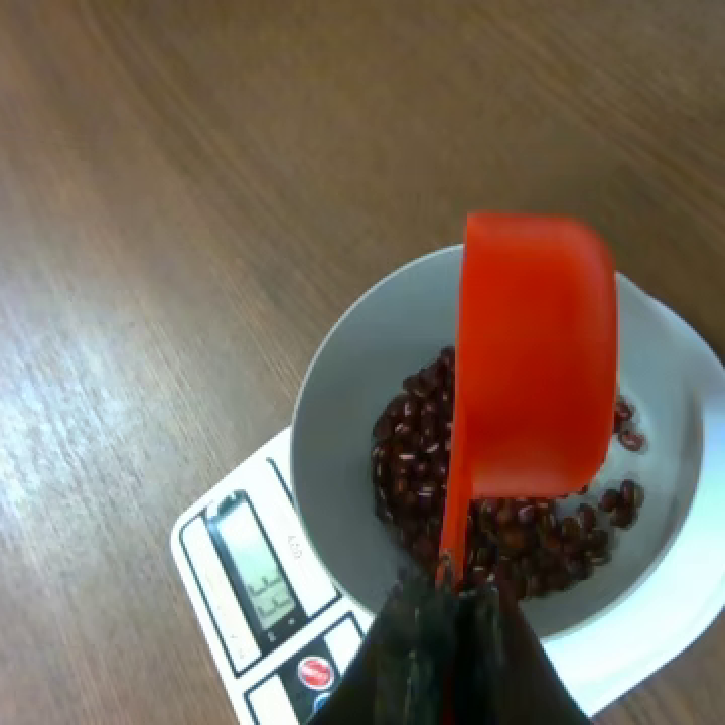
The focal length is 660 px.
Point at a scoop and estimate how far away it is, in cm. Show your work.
Location: (536, 295)
Edges: (456, 394), (613, 405)
Apparent size = sqrt((613 - 456)^2 + (405 - 394)^2) = 157 px
True size ≈ 2.6 cm
Distance = focal length * true size / apparent size = 660 * 2.6 / 157 = 10.9 cm
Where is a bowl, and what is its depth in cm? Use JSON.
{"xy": [393, 331], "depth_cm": 22.4}
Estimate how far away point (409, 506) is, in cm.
21.6
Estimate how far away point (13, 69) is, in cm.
47.2
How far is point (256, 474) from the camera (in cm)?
27.4
